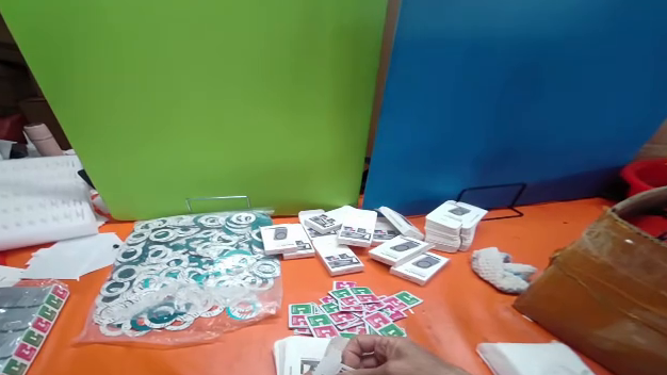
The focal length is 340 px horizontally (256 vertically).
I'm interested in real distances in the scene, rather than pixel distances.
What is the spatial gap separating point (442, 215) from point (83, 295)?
726 mm

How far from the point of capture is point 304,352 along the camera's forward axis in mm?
399

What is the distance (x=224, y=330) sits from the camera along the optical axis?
0.458 meters

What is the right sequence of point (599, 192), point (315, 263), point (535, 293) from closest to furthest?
1. point (535, 293)
2. point (315, 263)
3. point (599, 192)

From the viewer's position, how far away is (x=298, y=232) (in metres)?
0.707

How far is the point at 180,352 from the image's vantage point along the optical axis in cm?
40.9

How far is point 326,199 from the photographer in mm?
808

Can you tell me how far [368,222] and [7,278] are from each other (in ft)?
2.511

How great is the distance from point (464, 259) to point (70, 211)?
880 millimetres

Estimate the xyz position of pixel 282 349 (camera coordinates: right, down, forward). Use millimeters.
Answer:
(-63, 282, 404)

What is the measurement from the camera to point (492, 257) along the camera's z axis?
2.146 feet

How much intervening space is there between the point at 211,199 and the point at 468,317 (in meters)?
0.588

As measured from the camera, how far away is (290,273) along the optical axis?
23.87 inches

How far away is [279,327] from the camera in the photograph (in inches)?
18.76

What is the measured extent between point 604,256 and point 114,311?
67.6 cm

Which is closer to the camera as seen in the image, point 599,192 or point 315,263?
point 315,263

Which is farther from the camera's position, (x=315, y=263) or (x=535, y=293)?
(x=315, y=263)

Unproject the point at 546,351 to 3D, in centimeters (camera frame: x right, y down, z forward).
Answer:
(26.5, 27.5, 45.3)

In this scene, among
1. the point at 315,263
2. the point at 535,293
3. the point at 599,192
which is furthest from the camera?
the point at 599,192

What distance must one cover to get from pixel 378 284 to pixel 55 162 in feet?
2.991

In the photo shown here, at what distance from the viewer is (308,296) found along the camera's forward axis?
54.9 cm

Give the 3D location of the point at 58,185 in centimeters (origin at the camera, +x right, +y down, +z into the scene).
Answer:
(-69.4, -2.3, 75.4)
